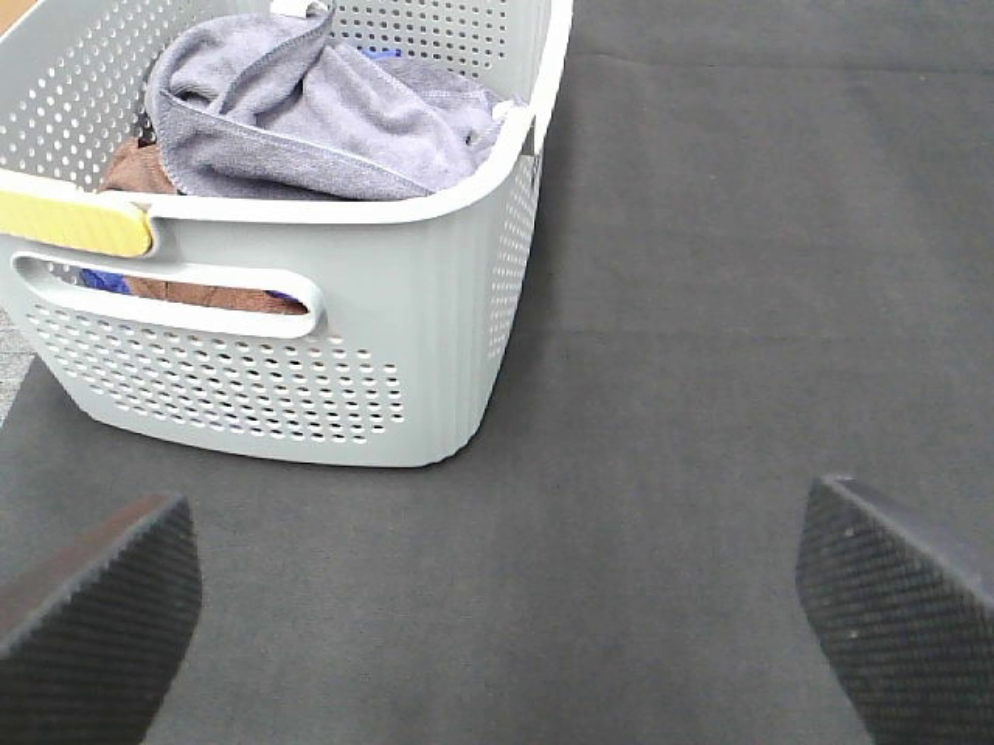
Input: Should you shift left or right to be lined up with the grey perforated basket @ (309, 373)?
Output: The answer is left.
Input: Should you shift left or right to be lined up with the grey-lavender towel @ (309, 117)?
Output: The answer is left.
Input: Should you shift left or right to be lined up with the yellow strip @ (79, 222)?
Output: The answer is left.
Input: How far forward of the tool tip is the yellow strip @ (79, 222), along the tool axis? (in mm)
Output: Around 154 millimeters to go.
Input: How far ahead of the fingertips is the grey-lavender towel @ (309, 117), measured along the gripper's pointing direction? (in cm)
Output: Looks like 43.3 centimeters.
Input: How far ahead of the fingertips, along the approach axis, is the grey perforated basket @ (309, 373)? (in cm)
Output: Roughly 20.2 centimeters ahead of the tips.
